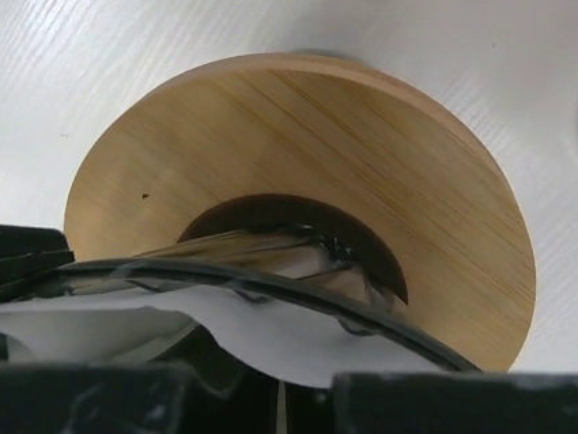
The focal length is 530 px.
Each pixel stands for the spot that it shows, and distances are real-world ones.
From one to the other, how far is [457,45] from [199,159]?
0.182m

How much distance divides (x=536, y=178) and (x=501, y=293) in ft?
0.579

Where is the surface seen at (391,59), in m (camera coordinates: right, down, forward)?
(0.049, -0.076, 0.252)

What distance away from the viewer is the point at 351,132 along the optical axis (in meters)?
0.104

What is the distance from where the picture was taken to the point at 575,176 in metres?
0.267

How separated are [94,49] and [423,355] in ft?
0.783

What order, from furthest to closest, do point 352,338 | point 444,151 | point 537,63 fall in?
1. point 537,63
2. point 444,151
3. point 352,338

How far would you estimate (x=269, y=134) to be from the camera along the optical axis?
0.106m

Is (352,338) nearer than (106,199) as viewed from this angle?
Yes

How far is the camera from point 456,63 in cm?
25.0

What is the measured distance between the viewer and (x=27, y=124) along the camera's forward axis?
28.1 centimetres

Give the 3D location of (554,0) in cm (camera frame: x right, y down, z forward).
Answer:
(12.2, -9.9, 23.5)

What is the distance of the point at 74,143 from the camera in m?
0.283

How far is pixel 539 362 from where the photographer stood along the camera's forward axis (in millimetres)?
313

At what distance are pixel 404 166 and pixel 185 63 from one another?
18.4cm

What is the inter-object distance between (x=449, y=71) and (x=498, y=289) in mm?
164

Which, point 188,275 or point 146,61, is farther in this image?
point 146,61

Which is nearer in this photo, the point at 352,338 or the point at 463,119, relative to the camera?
the point at 352,338

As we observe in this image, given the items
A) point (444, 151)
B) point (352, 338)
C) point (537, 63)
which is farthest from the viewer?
point (537, 63)

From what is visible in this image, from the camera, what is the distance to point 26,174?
0.293m

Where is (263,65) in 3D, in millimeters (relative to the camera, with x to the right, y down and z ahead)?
(-5, -29, 102)

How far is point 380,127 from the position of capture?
10.3cm
